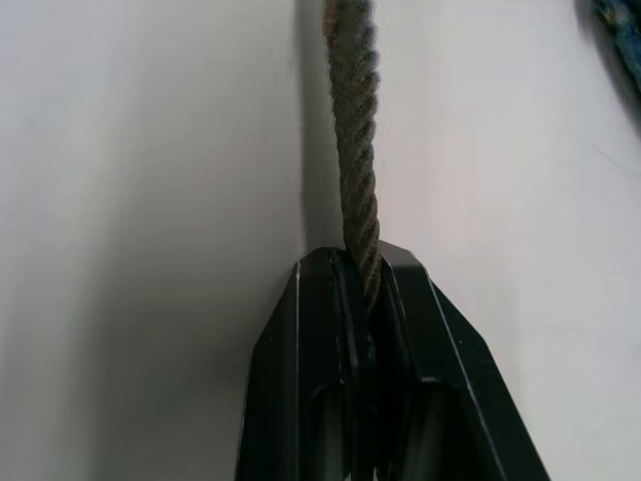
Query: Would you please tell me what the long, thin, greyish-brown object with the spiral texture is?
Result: It is a piece of twisted cord or rope.
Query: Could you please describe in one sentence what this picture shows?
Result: A black gripper is closed around the end of a twisted, greyish-brown cord over a white surface, with a bit of something blue-green in the top right corner.
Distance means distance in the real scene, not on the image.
Query: Measure the straight-line distance from the spot at (76, 408) to the spot at (249, 100). Tell me briefly.
Result: About 8.0 cm.
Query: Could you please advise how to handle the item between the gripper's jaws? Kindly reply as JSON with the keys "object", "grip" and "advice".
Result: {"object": "twisted cord", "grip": "firm pinch across the strands", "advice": "Keep the jaws closed while moving it, and move smoothly because it is flexible and may bend or snag."}
Query: What's the camera's distance to the woven strap seen at (352, 150)? Answer in a sentence.
Result: It's roughly 7.8 cm from the lens.
